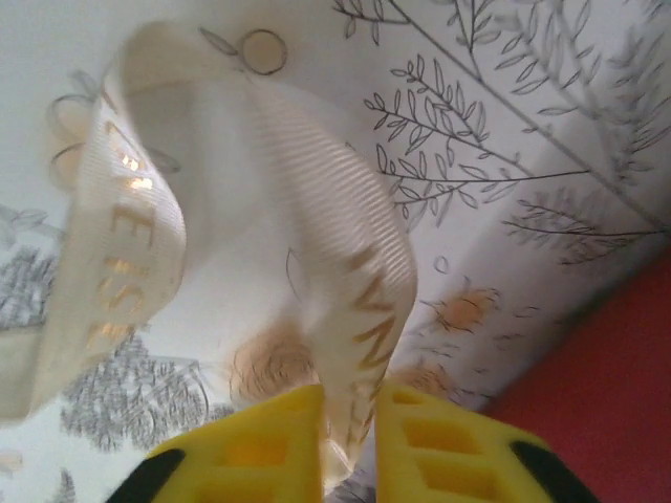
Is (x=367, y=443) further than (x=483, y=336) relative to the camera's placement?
Yes

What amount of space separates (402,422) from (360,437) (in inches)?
1.86

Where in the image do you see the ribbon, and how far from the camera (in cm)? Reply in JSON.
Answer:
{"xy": [346, 241], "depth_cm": 10.1}

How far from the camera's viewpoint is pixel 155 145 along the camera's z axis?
8.2cm

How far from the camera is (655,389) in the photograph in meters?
0.085

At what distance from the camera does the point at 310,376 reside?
12.7cm

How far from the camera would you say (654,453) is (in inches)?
3.17

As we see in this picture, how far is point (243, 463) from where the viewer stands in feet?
0.241

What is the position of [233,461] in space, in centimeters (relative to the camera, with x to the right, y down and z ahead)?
(-1.9, 3.7, 7.1)

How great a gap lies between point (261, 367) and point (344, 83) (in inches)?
3.25

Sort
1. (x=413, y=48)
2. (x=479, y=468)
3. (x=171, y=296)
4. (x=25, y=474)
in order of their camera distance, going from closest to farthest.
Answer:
1. (x=479, y=468)
2. (x=413, y=48)
3. (x=171, y=296)
4. (x=25, y=474)

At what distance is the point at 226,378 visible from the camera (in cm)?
12.1

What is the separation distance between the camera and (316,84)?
0.081 meters

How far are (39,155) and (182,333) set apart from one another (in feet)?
0.175

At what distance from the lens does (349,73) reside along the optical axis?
81 mm

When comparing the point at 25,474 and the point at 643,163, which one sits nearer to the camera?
the point at 643,163

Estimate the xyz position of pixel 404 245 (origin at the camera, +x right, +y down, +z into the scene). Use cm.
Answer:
(1.7, -0.2, 10.6)

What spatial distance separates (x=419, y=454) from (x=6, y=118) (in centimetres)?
9.3
